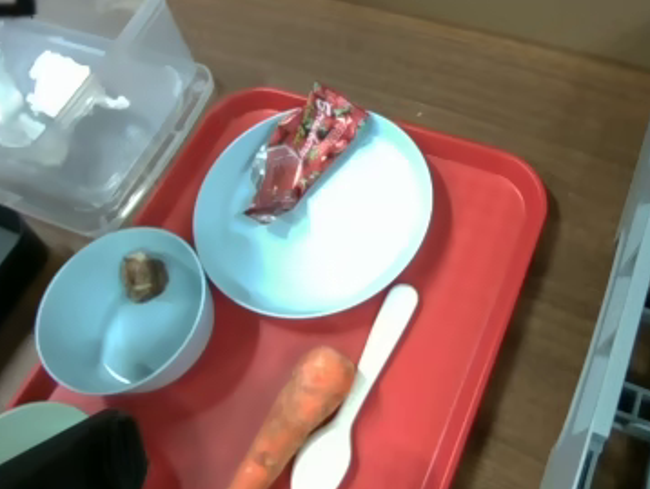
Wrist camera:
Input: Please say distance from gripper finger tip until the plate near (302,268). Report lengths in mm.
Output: Around 352 millimetres to the plate near (302,268).
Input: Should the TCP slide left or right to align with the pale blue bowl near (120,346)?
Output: Looks like left.
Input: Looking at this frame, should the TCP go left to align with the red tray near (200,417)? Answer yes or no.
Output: Yes.
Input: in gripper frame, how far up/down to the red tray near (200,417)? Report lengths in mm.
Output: The up/down move of the end effector in its own frame that lines it up with the red tray near (200,417) is 214 millimetres down.
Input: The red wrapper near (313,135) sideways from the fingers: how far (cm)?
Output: About 7.4 centimetres to the left.
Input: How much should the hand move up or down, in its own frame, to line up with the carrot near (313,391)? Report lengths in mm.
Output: The gripper's vertical error to the carrot near (313,391), expressed in its own frame, is 172 millimetres down.
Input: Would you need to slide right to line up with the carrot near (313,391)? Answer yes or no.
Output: No.
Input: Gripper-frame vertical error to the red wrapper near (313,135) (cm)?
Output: For the arm to point straight at the red wrapper near (313,135), its up/down shift in the gripper's frame is 6.0 centimetres down.
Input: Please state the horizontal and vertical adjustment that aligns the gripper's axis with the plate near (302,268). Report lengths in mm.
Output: The sideways and vertical offset from the gripper's axis to the plate near (302,268) is 77 millimetres to the left and 141 millimetres down.
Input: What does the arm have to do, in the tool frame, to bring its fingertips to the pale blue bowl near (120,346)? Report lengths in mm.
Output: Move the gripper 207 millimetres to the left, 187 millimetres down and 278 millimetres forward.
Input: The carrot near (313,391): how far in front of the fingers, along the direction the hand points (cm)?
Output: 21.4 centimetres forward.
